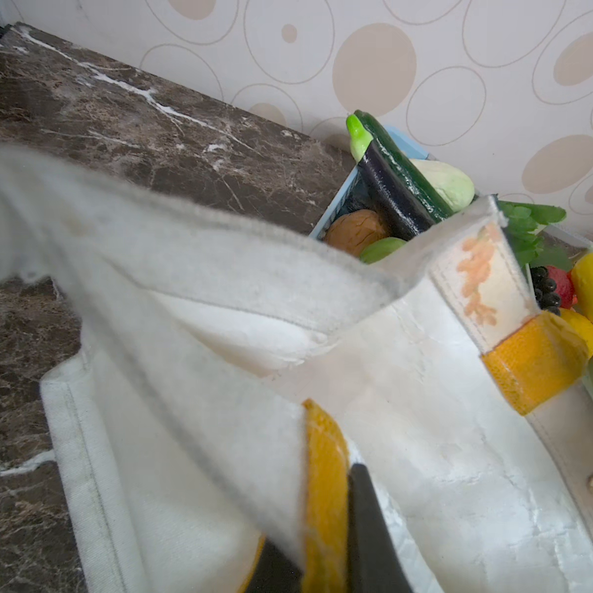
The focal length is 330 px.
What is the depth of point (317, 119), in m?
0.470
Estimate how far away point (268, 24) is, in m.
0.379
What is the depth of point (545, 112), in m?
0.458
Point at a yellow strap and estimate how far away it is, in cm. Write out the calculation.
Position in the image: (537, 361)
Opposite edges: (516, 331), (560, 391)
Apparent span = √((560 − 516)² + (391 − 331)²) = 74 px
Actual span ≈ 3.6 cm
Distance = focal length × actual span / apparent span = 330 × 3.6 / 74 = 16.1 cm
